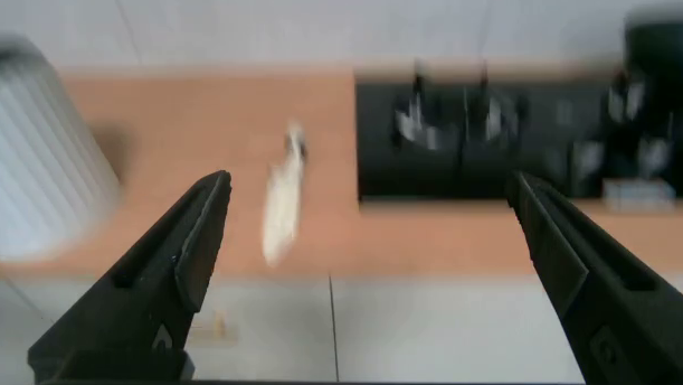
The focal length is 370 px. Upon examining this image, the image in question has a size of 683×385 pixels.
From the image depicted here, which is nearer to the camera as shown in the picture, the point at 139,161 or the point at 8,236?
the point at 8,236

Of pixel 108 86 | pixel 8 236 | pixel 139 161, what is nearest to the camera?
pixel 8 236

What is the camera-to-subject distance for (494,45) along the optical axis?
0.851m

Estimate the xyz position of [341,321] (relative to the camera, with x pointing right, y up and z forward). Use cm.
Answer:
(-0.1, -18.8, 53.9)

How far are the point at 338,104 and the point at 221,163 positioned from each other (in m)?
0.245

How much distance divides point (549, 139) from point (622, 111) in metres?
0.186

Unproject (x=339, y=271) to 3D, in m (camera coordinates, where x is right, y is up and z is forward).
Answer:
(-0.003, -0.086, 0.405)

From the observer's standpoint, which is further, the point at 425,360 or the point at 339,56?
the point at 339,56

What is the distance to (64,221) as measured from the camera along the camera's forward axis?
419 millimetres

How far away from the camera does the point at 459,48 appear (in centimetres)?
85.5

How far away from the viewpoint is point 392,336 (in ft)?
1.893

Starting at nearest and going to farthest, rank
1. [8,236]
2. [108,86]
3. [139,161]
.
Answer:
[8,236], [139,161], [108,86]

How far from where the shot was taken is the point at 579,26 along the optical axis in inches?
32.48

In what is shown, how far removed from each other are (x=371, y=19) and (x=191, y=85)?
0.412 meters

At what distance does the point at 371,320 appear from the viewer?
21.16 inches

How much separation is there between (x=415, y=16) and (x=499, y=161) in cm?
44.0

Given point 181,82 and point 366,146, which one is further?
point 181,82

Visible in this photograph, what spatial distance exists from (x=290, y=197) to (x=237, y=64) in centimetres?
48.3

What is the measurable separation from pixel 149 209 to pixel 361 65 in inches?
21.63

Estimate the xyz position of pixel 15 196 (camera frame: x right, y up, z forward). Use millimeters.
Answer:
(-335, -4, 375)

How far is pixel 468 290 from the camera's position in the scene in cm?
48.2

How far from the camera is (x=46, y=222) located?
1.334ft

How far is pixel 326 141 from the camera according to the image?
575 mm
